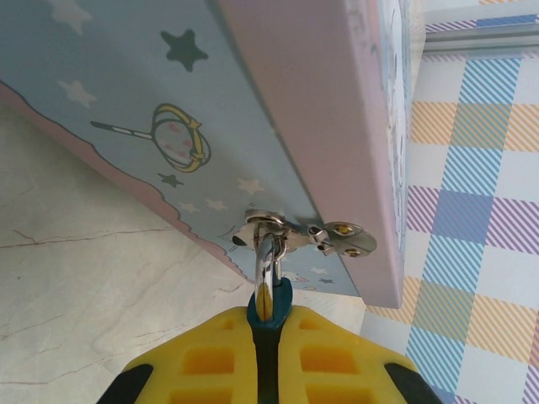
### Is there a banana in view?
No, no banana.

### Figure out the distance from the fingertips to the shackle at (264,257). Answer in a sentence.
I estimate 2.4 centimetres.

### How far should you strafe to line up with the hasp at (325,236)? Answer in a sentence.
It's 1.5 centimetres right.

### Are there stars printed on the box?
Yes, there are stars printed on it.

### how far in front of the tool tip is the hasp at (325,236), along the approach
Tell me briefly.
0.7 centimetres forward.

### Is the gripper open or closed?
The gripper is closed.

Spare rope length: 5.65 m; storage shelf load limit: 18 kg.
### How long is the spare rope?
The spare rope is 5.65 m long.

